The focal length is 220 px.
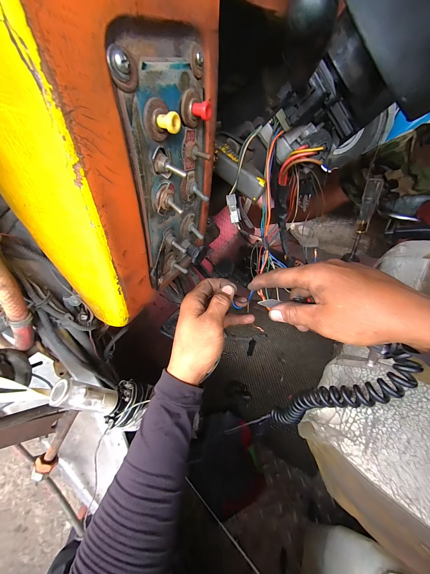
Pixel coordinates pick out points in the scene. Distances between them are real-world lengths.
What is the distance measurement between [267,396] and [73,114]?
0.63 m

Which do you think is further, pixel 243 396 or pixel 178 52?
pixel 243 396

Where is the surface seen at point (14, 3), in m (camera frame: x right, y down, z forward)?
(-0.078, -0.110, 0.087)

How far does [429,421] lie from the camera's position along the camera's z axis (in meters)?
0.22

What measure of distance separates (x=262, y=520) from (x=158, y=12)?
675 millimetres

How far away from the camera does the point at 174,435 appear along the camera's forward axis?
0.812ft

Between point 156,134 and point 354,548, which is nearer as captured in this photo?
point 156,134

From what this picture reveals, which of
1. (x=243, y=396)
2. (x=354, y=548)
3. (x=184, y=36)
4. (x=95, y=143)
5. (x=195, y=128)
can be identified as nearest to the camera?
(x=95, y=143)

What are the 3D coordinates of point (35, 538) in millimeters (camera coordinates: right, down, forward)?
(-651, 915, 814)

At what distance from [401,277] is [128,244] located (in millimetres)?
447

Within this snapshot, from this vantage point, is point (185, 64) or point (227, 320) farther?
point (227, 320)

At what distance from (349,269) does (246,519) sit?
50.4 centimetres

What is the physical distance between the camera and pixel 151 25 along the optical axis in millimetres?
142

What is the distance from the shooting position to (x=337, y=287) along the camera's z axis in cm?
19.3

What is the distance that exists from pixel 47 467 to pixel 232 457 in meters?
0.34

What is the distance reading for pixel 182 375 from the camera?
0.826ft

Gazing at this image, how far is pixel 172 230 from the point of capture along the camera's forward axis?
0.25 m

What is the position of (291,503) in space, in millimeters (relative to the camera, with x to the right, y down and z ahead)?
(146, 415, 430)

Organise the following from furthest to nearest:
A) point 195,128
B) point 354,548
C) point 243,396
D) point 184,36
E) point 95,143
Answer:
point 243,396, point 354,548, point 195,128, point 184,36, point 95,143

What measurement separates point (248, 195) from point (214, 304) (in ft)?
0.48

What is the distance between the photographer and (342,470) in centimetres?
23.1

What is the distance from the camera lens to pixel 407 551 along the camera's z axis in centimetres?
19.8

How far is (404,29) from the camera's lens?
0.16 m
